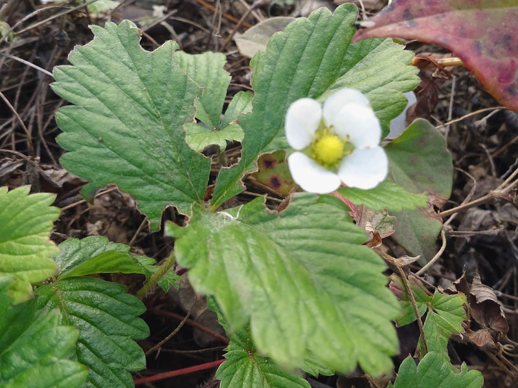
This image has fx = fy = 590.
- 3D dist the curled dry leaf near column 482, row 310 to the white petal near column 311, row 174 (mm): 80
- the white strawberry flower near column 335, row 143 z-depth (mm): 118
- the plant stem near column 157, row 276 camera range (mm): 133
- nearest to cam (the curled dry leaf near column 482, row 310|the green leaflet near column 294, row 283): green leaflet
